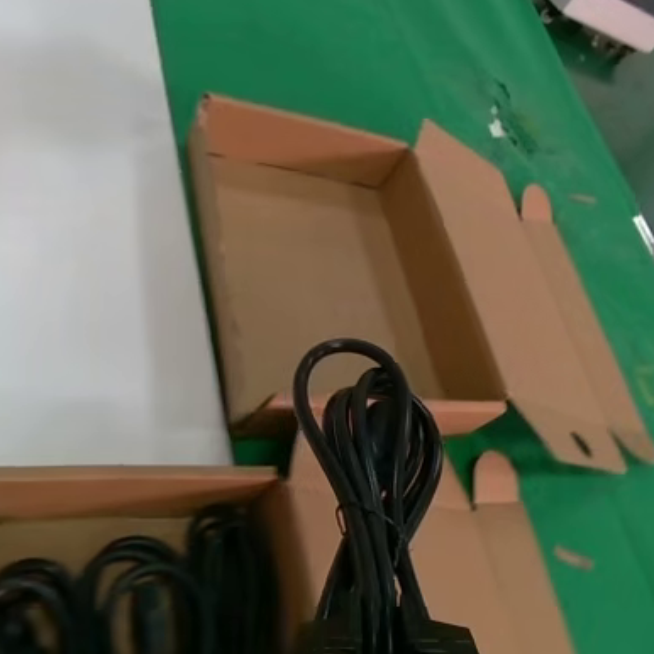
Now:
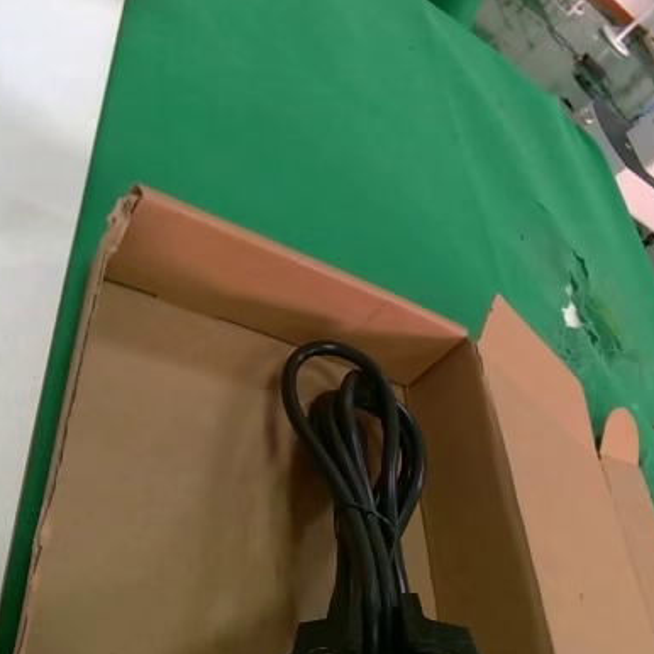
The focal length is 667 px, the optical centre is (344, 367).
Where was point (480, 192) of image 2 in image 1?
[415, 49]
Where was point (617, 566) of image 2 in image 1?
[530, 277]
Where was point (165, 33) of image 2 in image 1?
out of view
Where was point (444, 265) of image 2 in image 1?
[394, 108]
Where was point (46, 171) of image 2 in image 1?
[146, 96]
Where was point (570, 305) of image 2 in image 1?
[495, 121]
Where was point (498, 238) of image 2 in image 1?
[433, 81]
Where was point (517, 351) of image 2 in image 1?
[444, 153]
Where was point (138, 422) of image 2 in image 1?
[234, 221]
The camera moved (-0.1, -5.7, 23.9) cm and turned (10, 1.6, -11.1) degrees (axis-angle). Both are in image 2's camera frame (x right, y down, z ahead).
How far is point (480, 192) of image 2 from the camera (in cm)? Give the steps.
In image 1: (415, 49)
Lens distortion: small
With the camera's turn undone = (415, 49) rotated by (-10, -1.6, 11.1) degrees = (438, 198)
Disparity in x = 438 - 480 = -42 px
Pixels from centre = 438 - 344 = 94 px
Depth = (focal length · move right - pixels from centre · move ahead) / disparity = (667 · (-0.1) - 94 · 23.9) / (-42) = (-66.7 - 2246.6) / (-42) = -2313.3 / (-42) = 55.1 cm
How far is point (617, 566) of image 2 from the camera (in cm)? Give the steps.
In image 1: (530, 277)
Lens distortion: small
With the camera's turn undone = (530, 277) rotated by (-10, -1.6, 11.1) degrees = (512, 429)
Disparity in y = 429 - 566 = -137 px
Pixels from centre = 429 - 367 = 62 px
Depth = (focal length · move down - pixels from centre · move ahead) / disparity = (667 · (-5.7) - 62 · 23.9) / (-137) = (-3801.9 - 1481.8) / (-137) = -5283.7 / (-137) = 38.6 cm
